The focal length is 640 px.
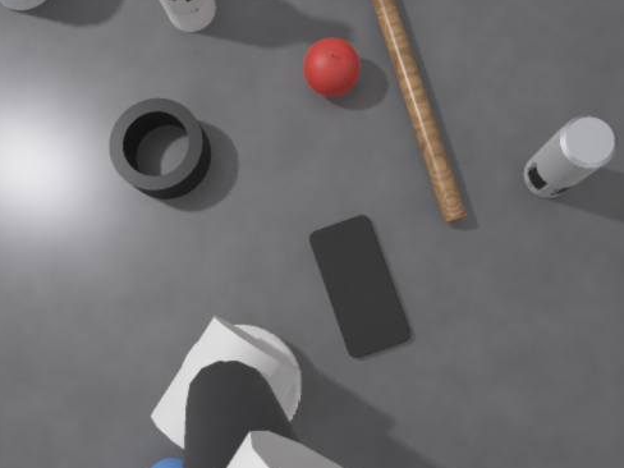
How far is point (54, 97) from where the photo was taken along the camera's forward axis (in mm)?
791

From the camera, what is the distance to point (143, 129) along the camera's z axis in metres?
0.763

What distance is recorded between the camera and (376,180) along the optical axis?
29.61 inches

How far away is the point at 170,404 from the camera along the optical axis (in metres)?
0.585

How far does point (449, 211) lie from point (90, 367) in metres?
0.449

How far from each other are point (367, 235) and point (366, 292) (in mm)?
65

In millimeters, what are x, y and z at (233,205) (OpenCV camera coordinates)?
(-93, -34, 756)

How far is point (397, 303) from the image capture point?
0.719 meters

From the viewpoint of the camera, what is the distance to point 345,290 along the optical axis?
72.5 cm

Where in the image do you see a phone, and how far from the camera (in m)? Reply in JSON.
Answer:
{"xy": [359, 287], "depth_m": 0.724}

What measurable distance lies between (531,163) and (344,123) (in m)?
0.217

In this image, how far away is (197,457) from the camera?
360mm

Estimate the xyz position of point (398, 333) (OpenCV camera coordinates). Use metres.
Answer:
(0.097, 0.111, 0.714)

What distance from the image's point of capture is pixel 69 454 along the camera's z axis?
71.8 cm

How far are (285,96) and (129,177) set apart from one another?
8.22 inches

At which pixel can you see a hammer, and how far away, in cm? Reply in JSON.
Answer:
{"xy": [403, 60], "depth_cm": 74.8}
